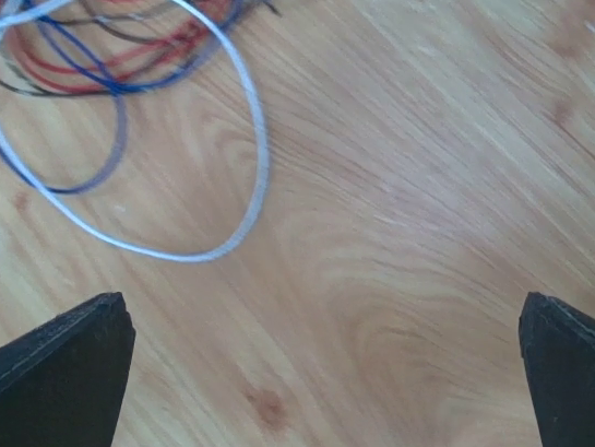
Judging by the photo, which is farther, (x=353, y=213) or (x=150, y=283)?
(x=150, y=283)

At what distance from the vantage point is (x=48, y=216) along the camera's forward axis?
11.23 inches

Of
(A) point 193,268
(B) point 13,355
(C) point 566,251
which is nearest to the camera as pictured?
(B) point 13,355

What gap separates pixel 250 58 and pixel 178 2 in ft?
0.119

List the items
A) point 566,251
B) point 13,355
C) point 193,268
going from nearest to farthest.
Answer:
point 13,355, point 566,251, point 193,268

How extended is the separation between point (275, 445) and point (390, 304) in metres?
0.067

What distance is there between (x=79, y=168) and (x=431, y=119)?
139 mm

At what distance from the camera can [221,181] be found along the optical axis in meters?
0.257

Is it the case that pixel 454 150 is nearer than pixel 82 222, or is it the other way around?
pixel 454 150

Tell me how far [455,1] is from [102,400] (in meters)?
0.165

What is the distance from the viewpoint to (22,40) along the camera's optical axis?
285 mm

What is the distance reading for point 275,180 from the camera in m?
0.250

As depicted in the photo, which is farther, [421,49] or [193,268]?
[193,268]

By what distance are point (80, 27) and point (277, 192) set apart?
10.3 cm

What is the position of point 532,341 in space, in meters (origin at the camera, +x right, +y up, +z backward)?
(0.048, -0.024, -0.140)

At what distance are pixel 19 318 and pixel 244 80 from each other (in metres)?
0.137

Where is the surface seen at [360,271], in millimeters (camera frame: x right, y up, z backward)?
(22, -16, -239)

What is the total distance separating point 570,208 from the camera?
0.215m

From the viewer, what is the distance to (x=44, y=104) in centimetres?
28.4

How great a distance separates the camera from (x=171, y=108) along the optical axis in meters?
0.263

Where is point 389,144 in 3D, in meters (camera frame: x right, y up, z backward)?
(0.031, 0.026, -0.235)

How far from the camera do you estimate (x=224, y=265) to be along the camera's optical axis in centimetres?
25.8

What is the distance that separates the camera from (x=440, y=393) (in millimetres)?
231
